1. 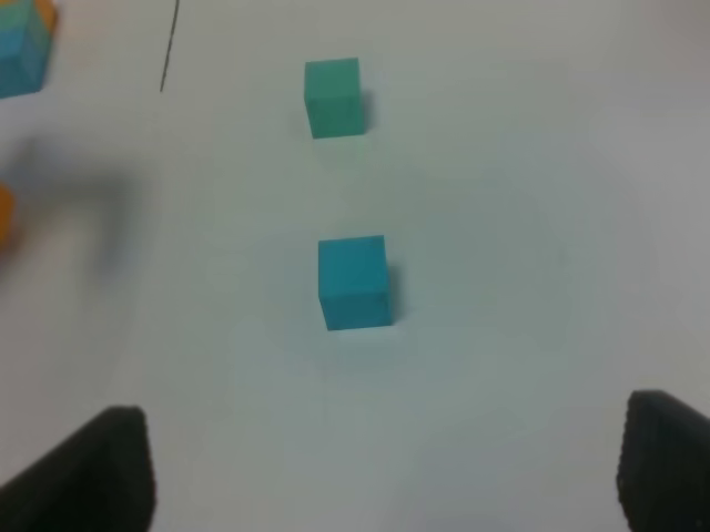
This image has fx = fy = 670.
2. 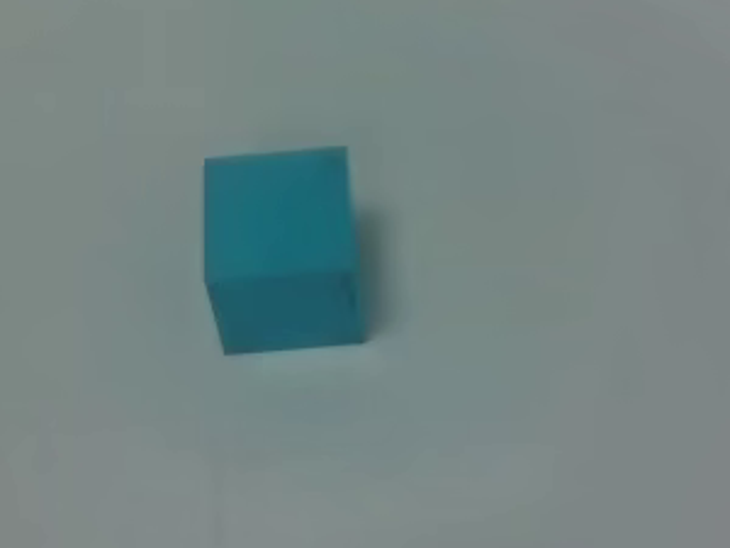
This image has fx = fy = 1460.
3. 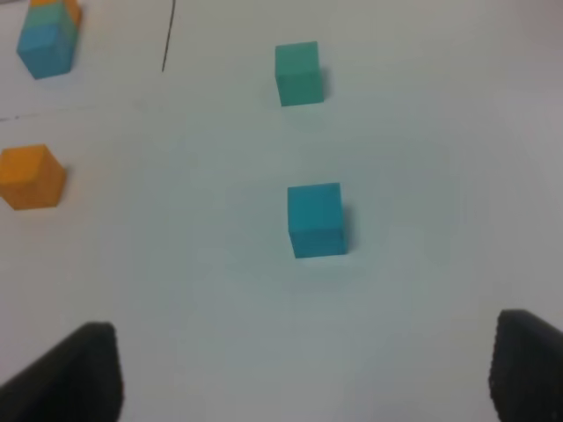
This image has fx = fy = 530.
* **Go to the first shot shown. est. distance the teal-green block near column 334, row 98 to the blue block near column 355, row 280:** 6 in
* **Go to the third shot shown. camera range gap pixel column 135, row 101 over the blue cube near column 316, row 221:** 7 in
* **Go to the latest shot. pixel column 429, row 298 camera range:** 15 in
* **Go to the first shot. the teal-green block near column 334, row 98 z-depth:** 19 in
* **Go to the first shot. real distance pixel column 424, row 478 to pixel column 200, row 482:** 5 in
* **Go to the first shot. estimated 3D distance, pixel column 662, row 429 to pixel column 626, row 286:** 13 in
